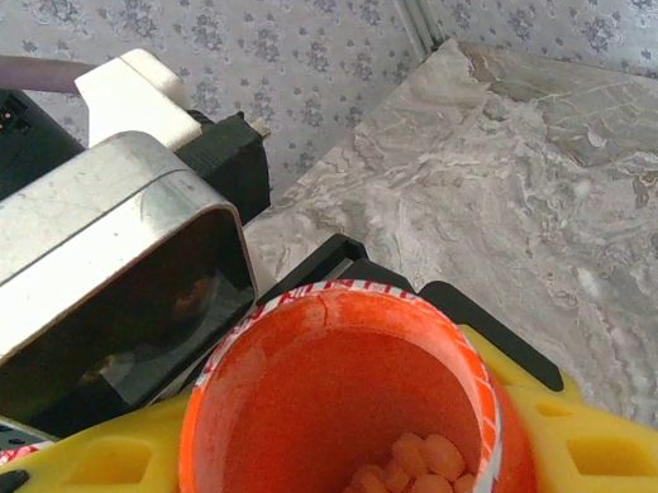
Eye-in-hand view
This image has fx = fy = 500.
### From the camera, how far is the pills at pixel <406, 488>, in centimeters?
about 10.3 cm

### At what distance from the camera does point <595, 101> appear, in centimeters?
about 54.7 cm

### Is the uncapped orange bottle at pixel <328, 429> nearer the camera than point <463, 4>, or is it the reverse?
the uncapped orange bottle at pixel <328, 429>

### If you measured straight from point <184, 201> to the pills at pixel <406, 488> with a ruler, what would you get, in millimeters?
about 75 mm

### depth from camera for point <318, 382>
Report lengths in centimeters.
about 9.3 cm

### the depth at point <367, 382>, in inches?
about 3.8 in

